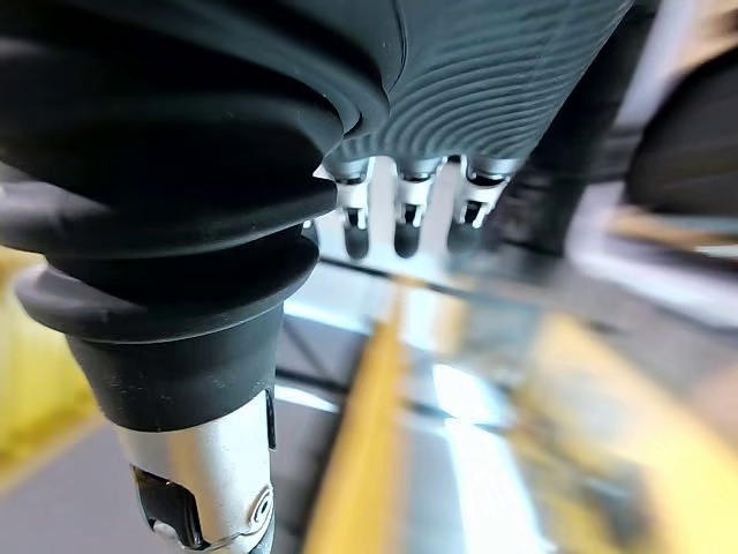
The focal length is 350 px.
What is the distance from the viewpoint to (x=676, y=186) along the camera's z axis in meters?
0.20

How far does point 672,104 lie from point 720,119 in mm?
34

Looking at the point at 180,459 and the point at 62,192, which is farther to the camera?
the point at 180,459

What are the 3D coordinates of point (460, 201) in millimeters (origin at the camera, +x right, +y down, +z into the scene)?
(44, -40, 155)

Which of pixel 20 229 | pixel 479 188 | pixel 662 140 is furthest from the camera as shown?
pixel 662 140

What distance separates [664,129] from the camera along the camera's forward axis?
8.11 inches

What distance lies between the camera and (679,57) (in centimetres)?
19.3

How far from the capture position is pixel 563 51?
69mm

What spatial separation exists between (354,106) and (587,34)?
0.05m

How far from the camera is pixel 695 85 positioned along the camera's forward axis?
0.631 ft

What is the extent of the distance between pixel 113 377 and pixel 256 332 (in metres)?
0.03

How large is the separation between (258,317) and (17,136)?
4.1cm

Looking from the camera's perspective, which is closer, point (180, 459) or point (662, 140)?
point (180, 459)

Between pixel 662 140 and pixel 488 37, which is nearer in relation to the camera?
pixel 488 37

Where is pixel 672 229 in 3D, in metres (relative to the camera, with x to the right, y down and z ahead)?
(0.180, -0.036, 0.201)

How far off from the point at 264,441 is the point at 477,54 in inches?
3.79

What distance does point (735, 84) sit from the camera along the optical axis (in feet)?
0.56

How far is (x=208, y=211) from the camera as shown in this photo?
0.05m

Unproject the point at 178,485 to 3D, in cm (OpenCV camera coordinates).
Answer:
(-4.1, 4.3, 7.7)

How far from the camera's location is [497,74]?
0.07 m

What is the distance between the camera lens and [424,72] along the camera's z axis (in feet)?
0.22

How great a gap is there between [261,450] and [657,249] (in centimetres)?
24.4

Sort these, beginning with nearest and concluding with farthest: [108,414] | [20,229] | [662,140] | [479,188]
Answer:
[20,229] < [108,414] < [479,188] < [662,140]
